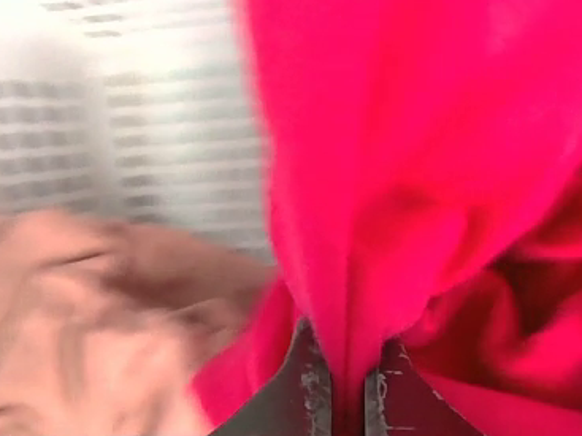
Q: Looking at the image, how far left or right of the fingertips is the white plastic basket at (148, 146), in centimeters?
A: Something like 9.4 centimeters left.
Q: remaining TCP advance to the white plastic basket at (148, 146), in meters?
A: About 0.140 meters along the axis.
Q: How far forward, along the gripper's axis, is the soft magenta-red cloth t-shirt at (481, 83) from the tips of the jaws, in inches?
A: Estimated 1.9 inches.
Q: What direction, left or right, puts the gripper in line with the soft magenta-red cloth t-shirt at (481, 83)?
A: Right, that's it.
